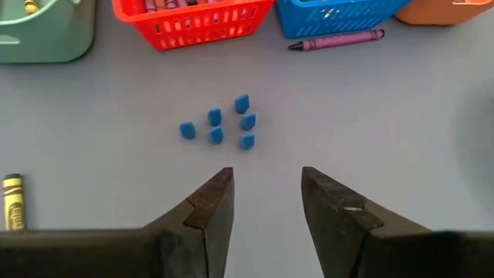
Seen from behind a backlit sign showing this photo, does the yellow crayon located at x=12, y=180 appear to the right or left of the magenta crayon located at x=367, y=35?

Right.

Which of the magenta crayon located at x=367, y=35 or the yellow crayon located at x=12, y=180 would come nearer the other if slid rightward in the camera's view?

The yellow crayon.

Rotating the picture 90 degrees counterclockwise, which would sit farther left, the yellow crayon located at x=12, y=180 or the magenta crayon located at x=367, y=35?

The magenta crayon.

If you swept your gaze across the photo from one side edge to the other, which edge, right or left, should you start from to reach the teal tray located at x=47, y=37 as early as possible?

Left.

